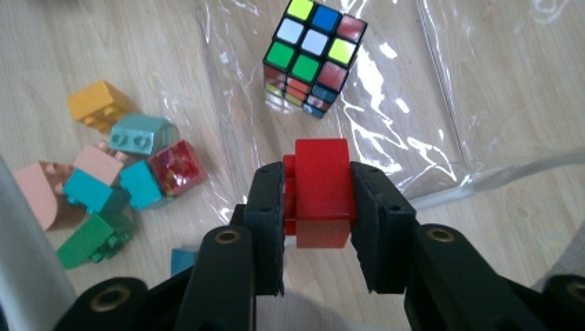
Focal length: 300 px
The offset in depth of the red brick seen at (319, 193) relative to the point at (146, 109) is -15 cm.
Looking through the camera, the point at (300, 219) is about 9 cm away.
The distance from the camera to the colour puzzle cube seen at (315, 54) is 20 cm.
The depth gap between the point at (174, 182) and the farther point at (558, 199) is 4 cm.
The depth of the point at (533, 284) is 25 cm.
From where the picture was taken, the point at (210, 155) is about 25 cm away.
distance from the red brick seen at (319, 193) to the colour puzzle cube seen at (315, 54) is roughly 13 cm
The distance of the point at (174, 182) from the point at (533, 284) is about 30 cm.
